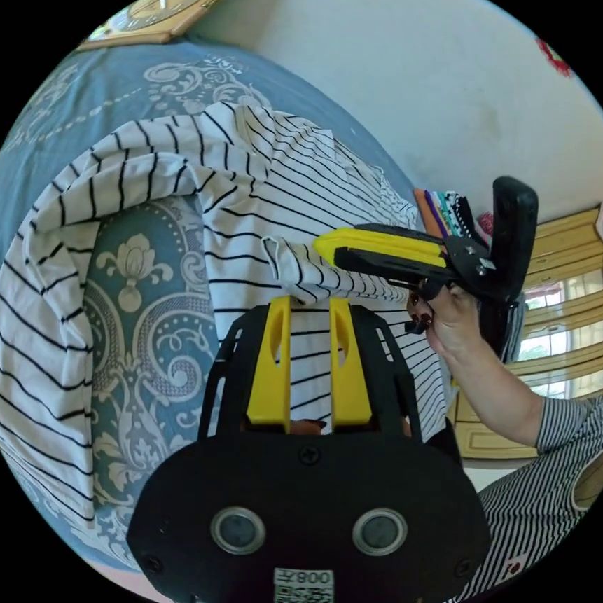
What's the camera depth reading for the spot at pixel (399, 139)? Tell me briefly.
I'd say 72.9 centimetres.
Does the spot at pixel (279, 148) or the spot at pixel (461, 419) sit farther from the camera? Tell me briefly.
It would be the spot at pixel (461, 419).
Measure the spot at pixel (356, 385) to the spot at pixel (319, 166), straight line. Tell me briefly.
Roughly 43.8 centimetres.
Under 19 centimetres from the camera, the spot at pixel (319, 166)? Write 1 for yes and 0 for no.
0
Measure how far the spot at pixel (279, 148) and the spot at pixel (439, 391) are from each other. Tell me briefly.
I'd say 88.9 centimetres.
How much distance separates the camera from the spot at pixel (468, 203)? Tell me briefly.
It's roughly 74.4 centimetres from the lens.
Checking: how far is the spot at pixel (356, 385) from my camera right now? Tell me briefly.
Roughly 7.1 centimetres.
